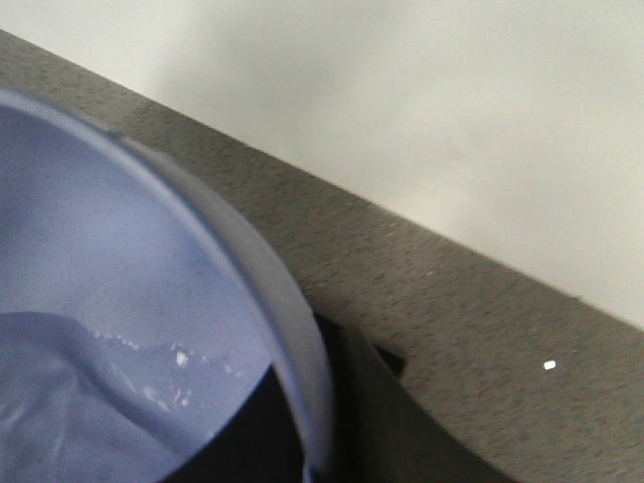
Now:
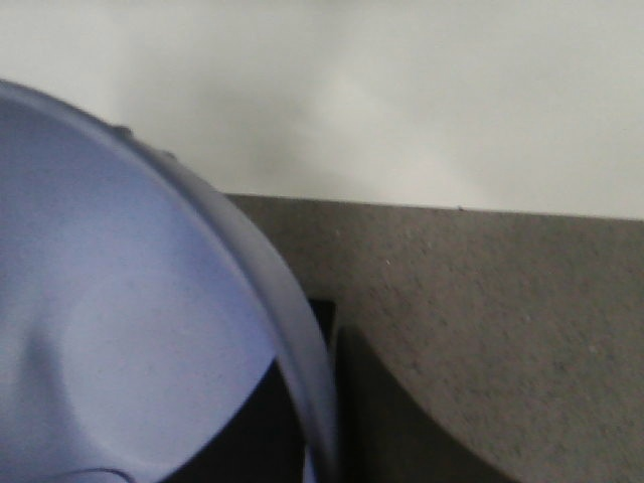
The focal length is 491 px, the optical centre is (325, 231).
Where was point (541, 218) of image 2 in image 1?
out of view
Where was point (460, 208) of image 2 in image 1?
[575, 292]
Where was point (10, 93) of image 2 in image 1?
moved
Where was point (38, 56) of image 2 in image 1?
out of view
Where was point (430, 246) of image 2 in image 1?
[530, 324]
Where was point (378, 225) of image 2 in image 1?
[476, 277]
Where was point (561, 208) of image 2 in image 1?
out of view
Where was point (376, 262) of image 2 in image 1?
[464, 320]
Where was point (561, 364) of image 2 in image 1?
out of view
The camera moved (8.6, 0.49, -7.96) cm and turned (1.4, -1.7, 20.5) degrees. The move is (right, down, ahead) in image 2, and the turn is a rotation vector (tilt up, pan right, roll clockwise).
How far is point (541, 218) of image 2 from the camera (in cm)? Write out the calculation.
In image 1: out of view, so can't triangulate
Estimated depth ≈ 44.4 cm
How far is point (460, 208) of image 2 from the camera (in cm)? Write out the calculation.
In image 1: (575, 292)
Lens distortion: small
Corrected for the turn = (575, 292) rotated by (-1.4, 1.7, -20.5) degrees = (601, 209)
Disparity in x = 601 − 460 = 141 px
Pixels from centre = 601 − 325 = 276 px
Depth = (focal length × move right − pixels from centre × move ahead) ÷ disparity = (491 × 8.6 − 276 × (-7.96)) ÷ 141 = (4222.6 − (-2196.96)) ÷ 141 = 6419.56 ÷ 141 = 45.5 cm
